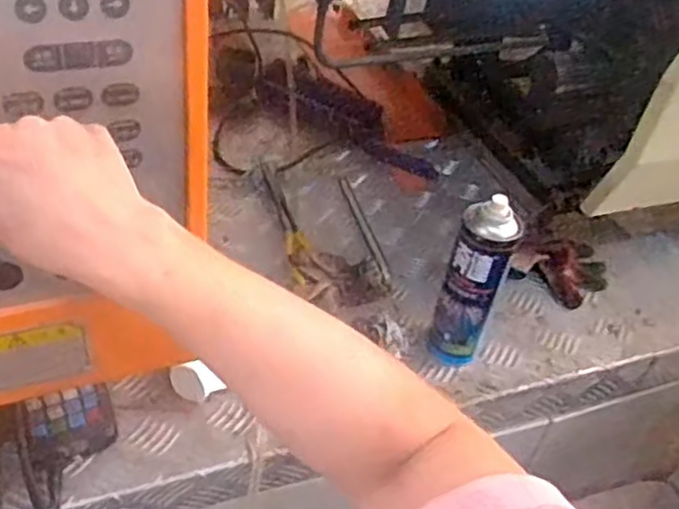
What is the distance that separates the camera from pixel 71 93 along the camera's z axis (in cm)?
42.3

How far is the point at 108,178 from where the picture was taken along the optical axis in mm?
360

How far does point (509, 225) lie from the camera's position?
745 millimetres

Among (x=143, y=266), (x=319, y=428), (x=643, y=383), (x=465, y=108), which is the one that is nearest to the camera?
(x=143, y=266)

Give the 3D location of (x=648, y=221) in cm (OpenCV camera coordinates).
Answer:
(43.6, -4.7, 104.0)

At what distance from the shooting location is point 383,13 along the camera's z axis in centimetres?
136.8

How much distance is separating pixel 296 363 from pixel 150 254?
0.098 meters

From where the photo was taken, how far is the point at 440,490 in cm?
39.0

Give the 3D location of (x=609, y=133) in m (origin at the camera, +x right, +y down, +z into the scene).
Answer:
(0.365, -0.166, 0.992)

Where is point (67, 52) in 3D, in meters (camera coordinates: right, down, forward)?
(-0.158, -0.117, 0.406)

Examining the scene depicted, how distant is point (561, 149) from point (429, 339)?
38.7 cm

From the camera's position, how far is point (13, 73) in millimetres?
398

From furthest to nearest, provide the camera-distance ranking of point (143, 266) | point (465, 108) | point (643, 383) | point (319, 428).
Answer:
1. point (465, 108)
2. point (643, 383)
3. point (319, 428)
4. point (143, 266)

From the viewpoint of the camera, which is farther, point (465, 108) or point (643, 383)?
point (465, 108)

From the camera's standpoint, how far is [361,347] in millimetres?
419

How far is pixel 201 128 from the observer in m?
0.462

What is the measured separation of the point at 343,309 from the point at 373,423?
51.2 centimetres

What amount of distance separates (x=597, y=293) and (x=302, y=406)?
67.9 cm

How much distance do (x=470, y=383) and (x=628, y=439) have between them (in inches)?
14.75

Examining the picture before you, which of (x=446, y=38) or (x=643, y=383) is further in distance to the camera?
(x=446, y=38)

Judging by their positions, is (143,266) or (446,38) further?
(446,38)

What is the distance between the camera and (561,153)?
1.062 meters

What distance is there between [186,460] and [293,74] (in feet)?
2.466
